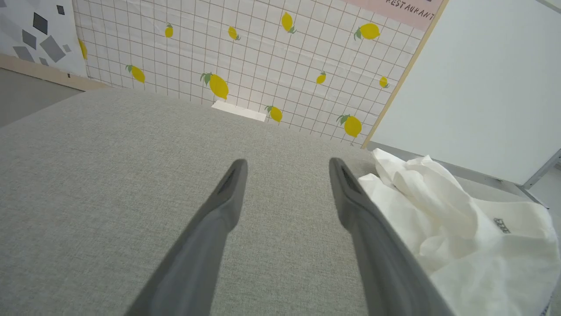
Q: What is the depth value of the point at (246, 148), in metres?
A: 0.31 metres.
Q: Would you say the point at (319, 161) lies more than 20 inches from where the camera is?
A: No.
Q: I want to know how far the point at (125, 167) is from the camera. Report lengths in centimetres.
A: 22 centimetres.
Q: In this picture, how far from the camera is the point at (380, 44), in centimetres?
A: 75 centimetres.
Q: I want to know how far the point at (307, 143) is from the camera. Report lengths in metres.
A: 0.38 metres.
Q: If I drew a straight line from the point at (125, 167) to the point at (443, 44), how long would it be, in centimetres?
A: 120 centimetres.
